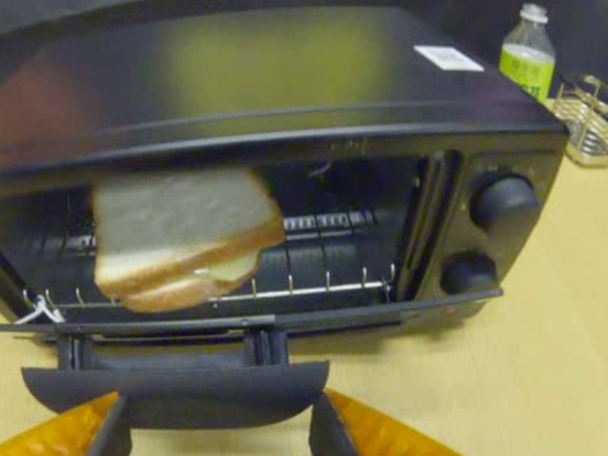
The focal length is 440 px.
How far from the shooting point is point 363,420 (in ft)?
0.412

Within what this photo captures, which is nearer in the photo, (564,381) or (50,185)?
(50,185)

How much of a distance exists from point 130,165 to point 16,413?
21.9cm

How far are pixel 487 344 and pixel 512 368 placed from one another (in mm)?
28

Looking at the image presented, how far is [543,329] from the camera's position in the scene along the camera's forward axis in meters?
0.273

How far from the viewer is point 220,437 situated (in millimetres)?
225

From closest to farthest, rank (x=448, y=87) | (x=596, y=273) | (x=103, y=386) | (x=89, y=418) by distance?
(x=89, y=418) < (x=103, y=386) < (x=448, y=87) < (x=596, y=273)

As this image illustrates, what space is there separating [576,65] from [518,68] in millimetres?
485

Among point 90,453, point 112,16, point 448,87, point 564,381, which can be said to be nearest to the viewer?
point 90,453

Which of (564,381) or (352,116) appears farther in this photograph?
(564,381)

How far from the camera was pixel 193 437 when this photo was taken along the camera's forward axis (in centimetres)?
22.4

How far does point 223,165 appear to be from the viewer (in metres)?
0.153

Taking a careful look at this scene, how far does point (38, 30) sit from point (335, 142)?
23.65 inches

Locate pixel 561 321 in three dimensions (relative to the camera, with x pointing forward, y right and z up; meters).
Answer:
(0.277, 0.198, -0.078)

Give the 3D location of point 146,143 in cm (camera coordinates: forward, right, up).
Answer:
(15.0, -5.7, 3.6)

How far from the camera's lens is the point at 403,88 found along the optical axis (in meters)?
0.185

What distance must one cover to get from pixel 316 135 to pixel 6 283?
0.607ft

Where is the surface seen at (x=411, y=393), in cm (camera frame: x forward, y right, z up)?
(24.1, 6.9, -11.3)

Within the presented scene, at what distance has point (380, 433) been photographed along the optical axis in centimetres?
11.6

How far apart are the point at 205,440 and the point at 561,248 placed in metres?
0.330

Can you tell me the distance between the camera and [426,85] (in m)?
0.189

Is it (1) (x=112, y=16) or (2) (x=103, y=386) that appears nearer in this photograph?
(2) (x=103, y=386)

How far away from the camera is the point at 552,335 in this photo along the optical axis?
269mm
